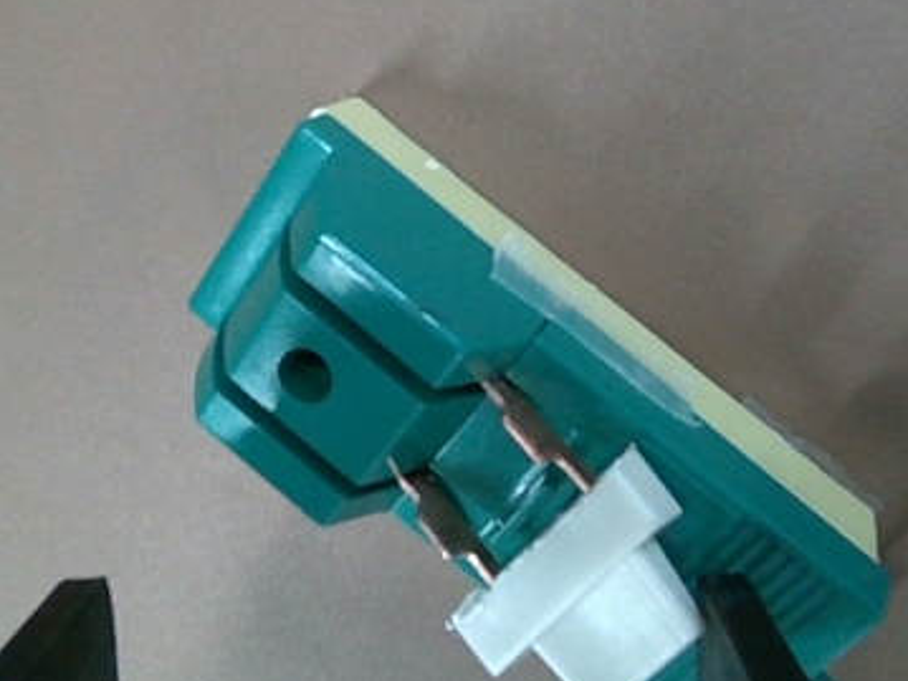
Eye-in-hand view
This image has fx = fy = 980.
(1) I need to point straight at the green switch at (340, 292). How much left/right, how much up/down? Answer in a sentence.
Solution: Relative to where the gripper currently aims, the green switch at (340, 292) lies 0.8 cm to the left and 5.4 cm up.
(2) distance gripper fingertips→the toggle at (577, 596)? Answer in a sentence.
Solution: Right now, the toggle at (577, 596) is 3.8 cm from the gripper tips.
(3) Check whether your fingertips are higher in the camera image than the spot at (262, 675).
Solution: Yes.
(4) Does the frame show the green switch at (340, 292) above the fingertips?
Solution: Yes.
